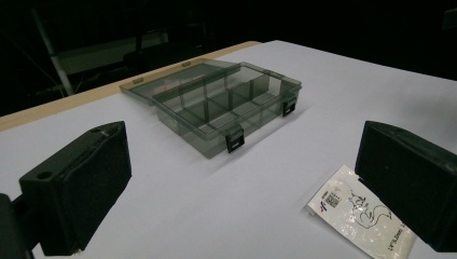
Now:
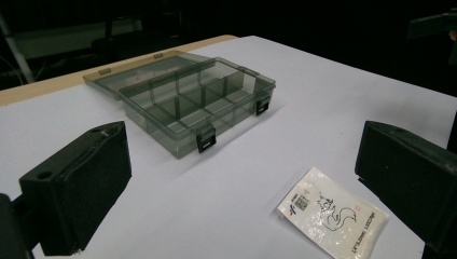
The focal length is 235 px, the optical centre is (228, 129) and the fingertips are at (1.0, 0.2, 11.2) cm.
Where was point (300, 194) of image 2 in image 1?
[331, 191]
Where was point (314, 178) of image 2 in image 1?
[344, 176]
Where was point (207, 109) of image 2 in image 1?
[234, 112]
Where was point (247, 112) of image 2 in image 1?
[274, 114]
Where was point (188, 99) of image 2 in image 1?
[215, 103]
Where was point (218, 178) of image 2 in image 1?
[247, 177]
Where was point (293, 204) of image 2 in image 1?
[324, 201]
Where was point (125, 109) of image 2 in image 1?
[158, 114]
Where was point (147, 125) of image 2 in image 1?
[178, 128]
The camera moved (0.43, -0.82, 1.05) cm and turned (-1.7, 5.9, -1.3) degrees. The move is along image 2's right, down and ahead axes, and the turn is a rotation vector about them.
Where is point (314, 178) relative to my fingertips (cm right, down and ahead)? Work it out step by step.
Match in image 1: (344, 176)
Lens distortion: small
With the camera's turn undone = (344, 176) rotated by (1.7, -5.9, 1.3) degrees = (314, 169)
Parallax in y = 169 − 178 = -9 px, too small to triangulate
Depth by eye ≈ 26.1 cm
Right of the camera = (x − centre x) × depth ÷ focal length = (314 − 228) × 26.1 ÷ 235 = 9.6 cm
Down from the camera = (y − centre y) × depth ÷ focal length = (178 − 129) × 26.1 ÷ 235 = 5.4 cm
From the fingertips = (right, down, depth) − fingertips = (9.6, 5.4, 26.1) − (1.0, 0.2, 11.2) = (8.6, 5.2, 14.9) cm
Would the fingertips close on that exact spot? no
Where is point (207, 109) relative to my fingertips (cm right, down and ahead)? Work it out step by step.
Match in image 1: (234, 112)
Lens distortion: small
With the camera's turn undone = (234, 112) rotated by (1.7, -5.9, 1.3) degrees = (210, 105)
Parallax in y = 105 − 109 = -4 px, too small to triangulate
Depth by eye ≈ 36.4 cm
Right of the camera = (x − centre x) × depth ÷ focal length = (207 − 228) × 36.4 ÷ 235 = -3.3 cm
Down from the camera = (y − centre y) × depth ÷ focal length = (109 − 129) × 36.4 ÷ 235 = -3.1 cm
From the fingertips = (right, down, depth) − fingertips = (-3.3, -3.1, 36.4) − (1.0, 0.2, 11.2) = (-4.3, -3.3, 25.2) cm
Would the fingertips close on that exact spot? no
